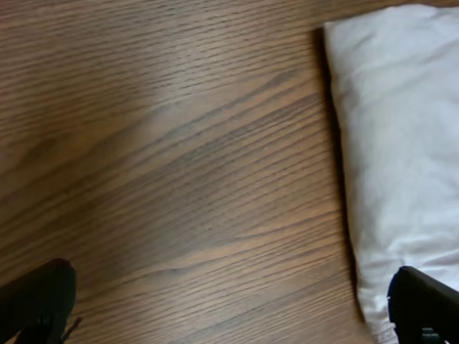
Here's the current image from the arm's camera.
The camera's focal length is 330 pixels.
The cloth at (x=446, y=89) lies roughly 30.7cm from the fingertips.
